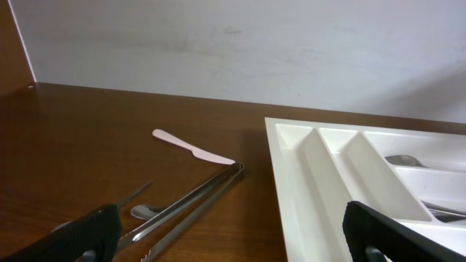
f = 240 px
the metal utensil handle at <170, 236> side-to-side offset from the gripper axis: 0.07m to the left
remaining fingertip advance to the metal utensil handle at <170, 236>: 0.11m
